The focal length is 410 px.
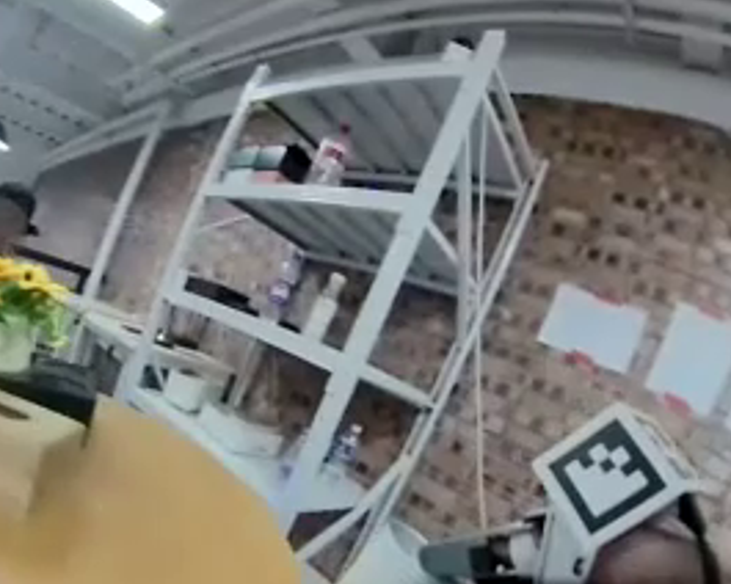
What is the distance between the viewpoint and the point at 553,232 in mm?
1457

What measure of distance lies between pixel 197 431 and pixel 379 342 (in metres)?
0.762

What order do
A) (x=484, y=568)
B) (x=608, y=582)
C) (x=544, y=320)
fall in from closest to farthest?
1. (x=608, y=582)
2. (x=484, y=568)
3. (x=544, y=320)

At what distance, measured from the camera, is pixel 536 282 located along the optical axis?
1417 millimetres

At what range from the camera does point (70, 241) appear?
3.826 meters

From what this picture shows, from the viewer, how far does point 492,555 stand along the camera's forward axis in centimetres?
22.7

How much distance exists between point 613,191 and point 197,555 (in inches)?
62.66

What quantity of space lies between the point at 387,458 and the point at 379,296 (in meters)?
0.727

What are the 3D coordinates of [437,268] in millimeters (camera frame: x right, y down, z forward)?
(233, -80, 1431)

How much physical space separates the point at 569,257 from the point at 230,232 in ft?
5.736

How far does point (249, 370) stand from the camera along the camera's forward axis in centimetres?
189.4

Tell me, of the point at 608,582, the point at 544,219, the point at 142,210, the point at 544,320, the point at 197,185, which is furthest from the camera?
the point at 142,210

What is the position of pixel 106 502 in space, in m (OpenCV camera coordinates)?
(-0.299, 0.224, 0.375)

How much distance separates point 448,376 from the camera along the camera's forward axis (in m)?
1.377

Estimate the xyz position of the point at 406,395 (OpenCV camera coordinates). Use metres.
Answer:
(0.122, 0.286, 1.168)

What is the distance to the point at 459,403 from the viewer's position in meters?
1.372

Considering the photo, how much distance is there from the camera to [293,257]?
127.6 cm

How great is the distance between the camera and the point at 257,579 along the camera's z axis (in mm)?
361

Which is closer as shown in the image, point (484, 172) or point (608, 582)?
point (608, 582)

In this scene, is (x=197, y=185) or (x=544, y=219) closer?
(x=544, y=219)

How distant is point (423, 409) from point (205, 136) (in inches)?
101.85

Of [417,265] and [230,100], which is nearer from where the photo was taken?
[417,265]

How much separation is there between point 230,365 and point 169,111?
2.458m
